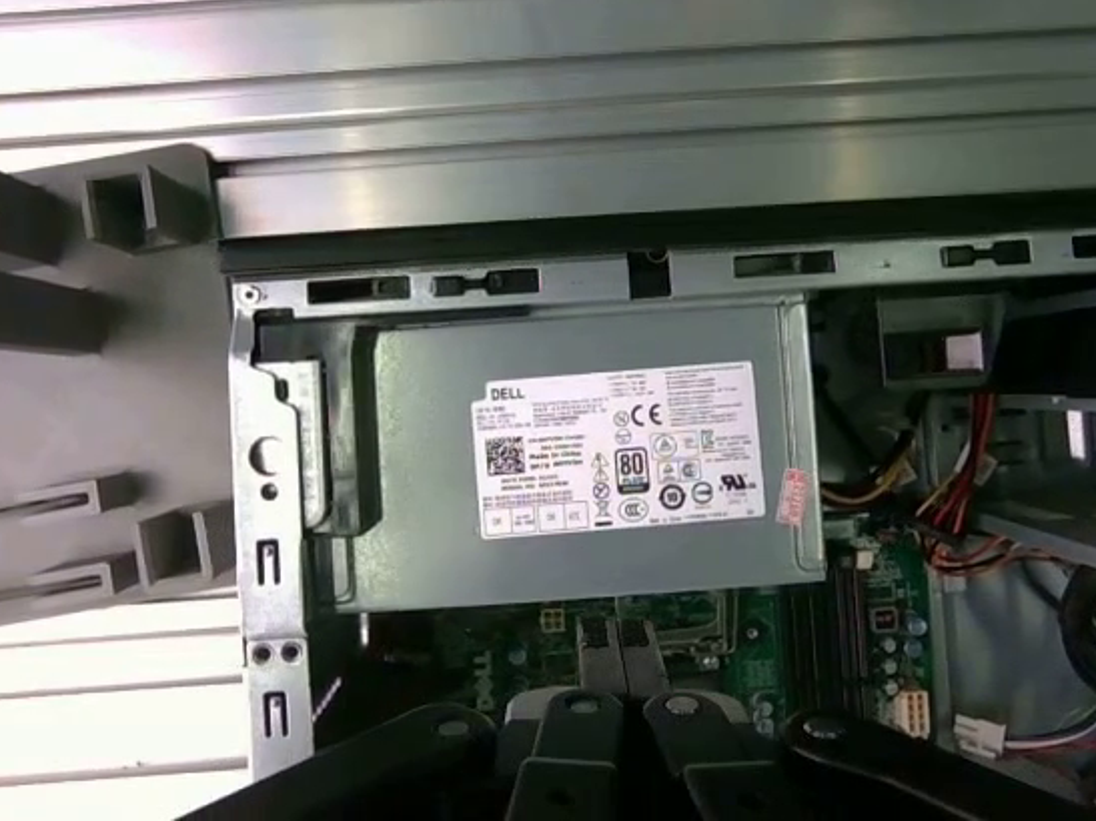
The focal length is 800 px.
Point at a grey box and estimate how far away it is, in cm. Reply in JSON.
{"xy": [423, 559], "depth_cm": 21.4}
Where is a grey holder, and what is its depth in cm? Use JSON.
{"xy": [139, 211], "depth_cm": 35.7}
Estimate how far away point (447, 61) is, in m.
0.381
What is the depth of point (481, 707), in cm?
34.9
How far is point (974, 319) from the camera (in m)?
0.221
